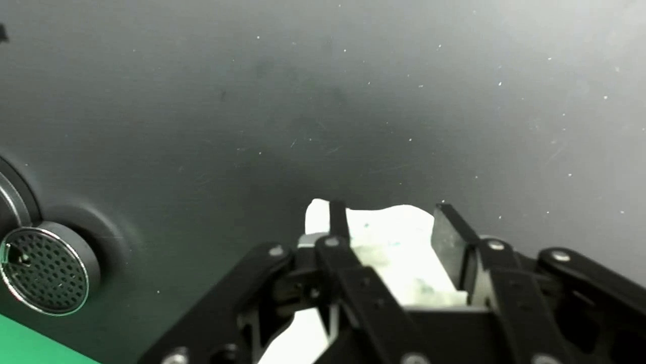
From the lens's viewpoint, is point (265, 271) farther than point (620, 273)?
No

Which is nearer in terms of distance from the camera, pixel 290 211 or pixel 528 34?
pixel 528 34

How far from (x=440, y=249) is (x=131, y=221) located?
29.7 centimetres

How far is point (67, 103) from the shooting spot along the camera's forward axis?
31.9 cm

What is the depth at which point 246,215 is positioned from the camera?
1.077 feet

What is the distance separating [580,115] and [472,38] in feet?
0.31

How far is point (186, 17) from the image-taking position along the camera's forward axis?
0.28 metres

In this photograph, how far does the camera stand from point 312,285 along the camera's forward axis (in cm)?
11.9

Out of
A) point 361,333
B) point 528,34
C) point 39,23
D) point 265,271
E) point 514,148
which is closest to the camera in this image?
point 361,333

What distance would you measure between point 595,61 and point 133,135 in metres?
0.36

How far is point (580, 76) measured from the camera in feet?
0.84

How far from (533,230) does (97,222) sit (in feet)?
1.27

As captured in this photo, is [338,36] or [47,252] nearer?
[338,36]

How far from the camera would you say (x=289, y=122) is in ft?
0.97

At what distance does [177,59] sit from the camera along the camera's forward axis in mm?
294

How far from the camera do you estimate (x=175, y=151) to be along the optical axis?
1.045 feet

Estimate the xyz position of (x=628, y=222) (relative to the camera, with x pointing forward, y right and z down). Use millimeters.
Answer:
(284, 232, 29)

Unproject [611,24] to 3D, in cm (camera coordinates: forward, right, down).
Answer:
(24.6, 19.0, -10.6)

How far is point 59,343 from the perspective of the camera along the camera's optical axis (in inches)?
16.11

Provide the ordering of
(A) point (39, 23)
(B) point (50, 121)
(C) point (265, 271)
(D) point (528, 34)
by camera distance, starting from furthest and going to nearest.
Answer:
(B) point (50, 121) → (A) point (39, 23) → (D) point (528, 34) → (C) point (265, 271)

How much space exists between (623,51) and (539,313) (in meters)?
0.25

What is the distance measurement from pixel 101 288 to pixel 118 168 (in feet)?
0.44

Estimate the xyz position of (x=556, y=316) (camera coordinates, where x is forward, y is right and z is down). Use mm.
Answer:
(119, 74, 42)
